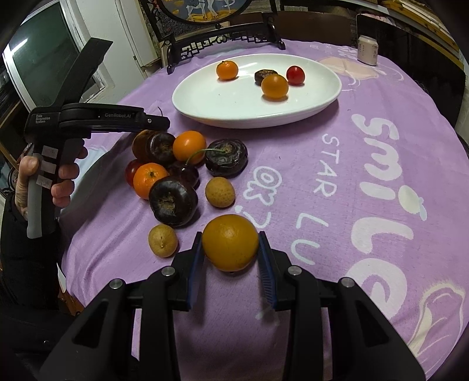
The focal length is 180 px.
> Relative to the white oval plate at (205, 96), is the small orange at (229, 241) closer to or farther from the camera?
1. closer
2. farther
1
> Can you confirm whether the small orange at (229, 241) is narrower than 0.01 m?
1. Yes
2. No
2
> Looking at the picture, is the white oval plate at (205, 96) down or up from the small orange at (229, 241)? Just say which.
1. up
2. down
1
